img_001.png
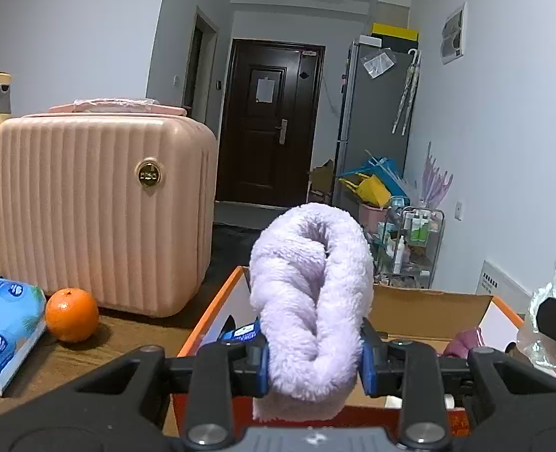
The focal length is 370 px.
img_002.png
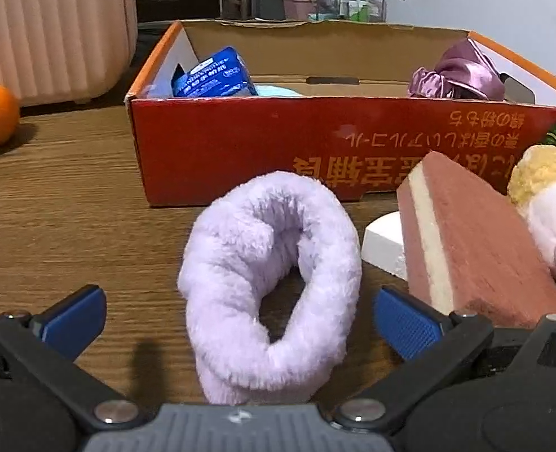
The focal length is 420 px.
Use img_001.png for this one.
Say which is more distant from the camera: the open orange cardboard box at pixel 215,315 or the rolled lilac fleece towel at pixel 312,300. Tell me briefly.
The open orange cardboard box is deeper.

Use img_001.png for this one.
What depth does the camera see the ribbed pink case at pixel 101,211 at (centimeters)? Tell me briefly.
38 centimetres.

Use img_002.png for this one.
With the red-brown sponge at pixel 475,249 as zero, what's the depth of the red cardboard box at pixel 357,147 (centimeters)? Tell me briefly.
Roughly 9 centimetres farther from the camera.

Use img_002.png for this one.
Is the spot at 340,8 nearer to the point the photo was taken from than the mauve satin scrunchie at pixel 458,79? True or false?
False

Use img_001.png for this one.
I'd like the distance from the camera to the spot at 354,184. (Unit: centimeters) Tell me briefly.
275 centimetres, roughly.

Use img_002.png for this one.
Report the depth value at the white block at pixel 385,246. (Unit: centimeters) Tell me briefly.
Its depth is about 21 centimetres.

